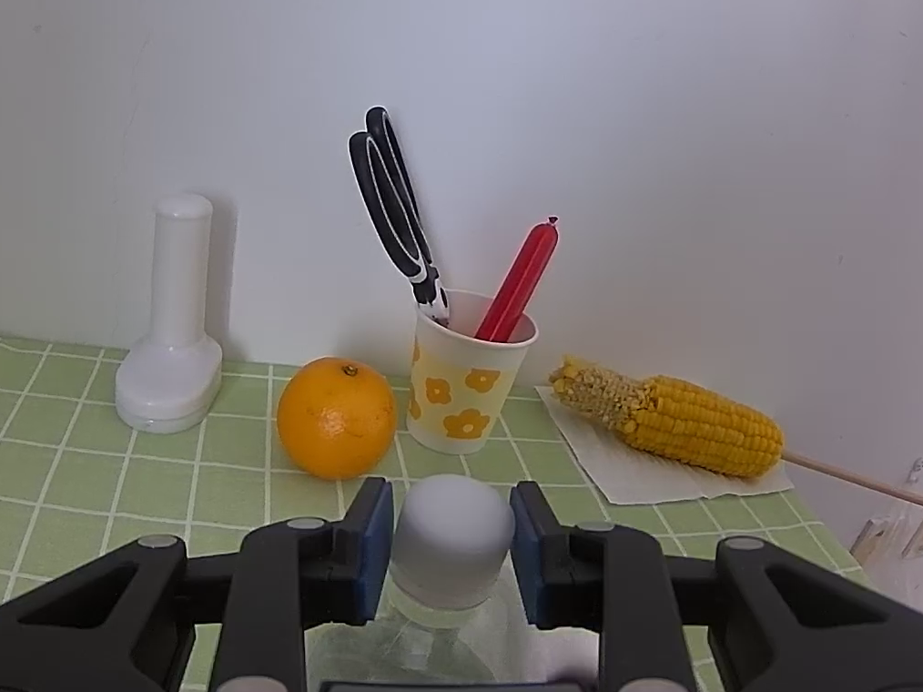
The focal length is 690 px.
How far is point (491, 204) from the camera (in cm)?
41.3
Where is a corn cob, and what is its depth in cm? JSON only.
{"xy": [663, 416], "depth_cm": 41.7}
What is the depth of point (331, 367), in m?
0.334
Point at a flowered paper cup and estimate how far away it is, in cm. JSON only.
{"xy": [461, 375], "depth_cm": 36.6}
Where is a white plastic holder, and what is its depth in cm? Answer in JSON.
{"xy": [167, 383], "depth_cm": 34.8}
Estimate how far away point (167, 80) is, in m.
0.339
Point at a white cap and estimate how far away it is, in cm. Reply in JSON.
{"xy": [455, 524], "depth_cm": 12.9}
